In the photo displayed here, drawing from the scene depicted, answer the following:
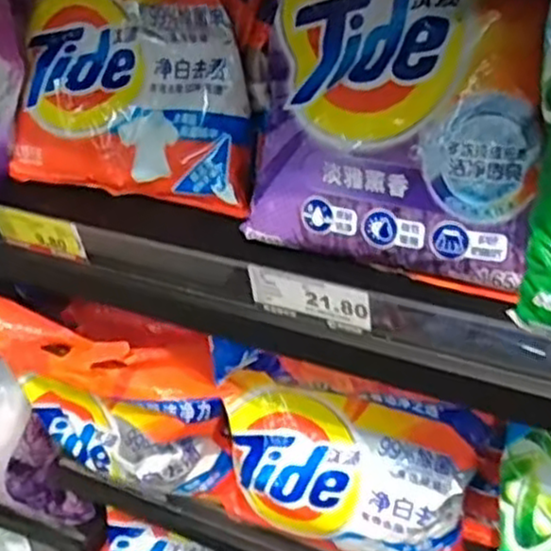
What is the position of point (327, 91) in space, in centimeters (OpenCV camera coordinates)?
(3.7, -13.1, 53.4)

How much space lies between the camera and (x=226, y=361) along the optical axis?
67.7 cm

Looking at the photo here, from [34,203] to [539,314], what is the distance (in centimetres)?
49.1

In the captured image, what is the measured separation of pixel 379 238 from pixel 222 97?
0.660 feet

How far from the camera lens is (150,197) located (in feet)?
2.219

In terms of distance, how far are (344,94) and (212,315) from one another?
0.622ft

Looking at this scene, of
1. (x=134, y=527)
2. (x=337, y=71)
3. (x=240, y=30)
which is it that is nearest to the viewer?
(x=337, y=71)

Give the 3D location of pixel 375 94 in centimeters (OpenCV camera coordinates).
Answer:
(6.8, -12.3, 50.8)

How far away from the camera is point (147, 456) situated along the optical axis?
2.323 feet

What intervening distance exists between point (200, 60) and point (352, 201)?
0.207m

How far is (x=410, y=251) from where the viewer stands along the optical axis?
51.7 centimetres

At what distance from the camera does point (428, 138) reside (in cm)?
48.9

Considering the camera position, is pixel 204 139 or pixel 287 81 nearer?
pixel 287 81

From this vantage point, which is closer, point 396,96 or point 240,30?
point 396,96

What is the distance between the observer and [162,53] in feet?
2.152

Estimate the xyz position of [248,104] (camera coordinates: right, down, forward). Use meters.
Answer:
(-0.023, -0.145, 0.641)

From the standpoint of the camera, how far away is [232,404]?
683 millimetres

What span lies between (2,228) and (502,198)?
40.9 cm

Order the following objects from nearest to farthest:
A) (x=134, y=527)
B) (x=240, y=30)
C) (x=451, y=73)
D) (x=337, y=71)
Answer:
(x=451, y=73), (x=337, y=71), (x=240, y=30), (x=134, y=527)

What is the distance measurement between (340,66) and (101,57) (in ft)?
0.823

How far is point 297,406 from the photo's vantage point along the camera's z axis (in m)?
0.669

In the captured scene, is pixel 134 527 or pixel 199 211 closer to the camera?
pixel 199 211

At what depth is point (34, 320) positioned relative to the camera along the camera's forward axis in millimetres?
714
